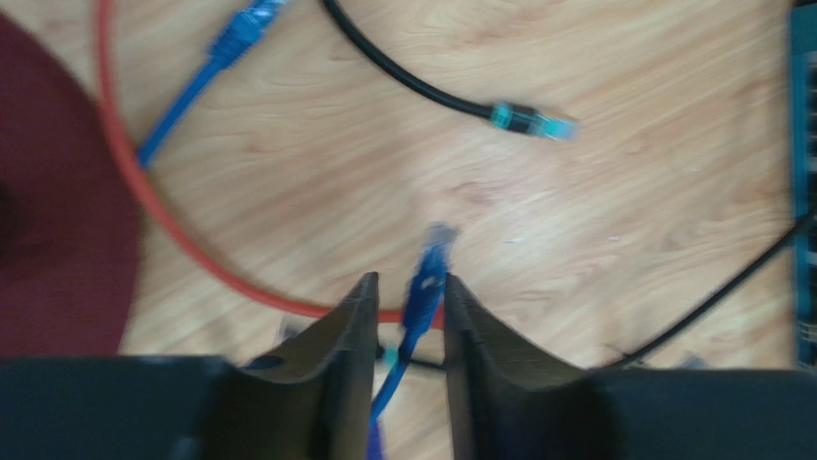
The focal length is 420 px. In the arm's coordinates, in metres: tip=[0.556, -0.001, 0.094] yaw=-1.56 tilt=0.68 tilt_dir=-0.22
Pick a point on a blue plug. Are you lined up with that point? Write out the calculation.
Blue plug: pixel (436, 244)
Where the gripper would land, going straight down: (387, 239)
Offset right in the picture ≈ 0.028 m
Offset up in the picture ≈ -0.003 m
Picture right, in the arm's axes = (cos(yaw), sin(yaw)) = (cos(-1.56), sin(-1.56)) = (0.011, -1.000)
Picture up, in the arm's axes = (-sin(yaw), cos(yaw)) = (1.000, 0.011)
Move = offset right × picture right + offset up × picture up = 0.028 × (0.011, -1.000) + (-0.003) × (1.000, 0.011) = (-0.003, -0.028) m
New position = tip + move = (0.556, -0.001) + (-0.003, -0.028) = (0.553, -0.029) m
Distance to move = √((-0.003)² + (-0.028)²) = 0.028 m
Lined up (within 0.02 m)? 0.028 ≥ 0.02, so no
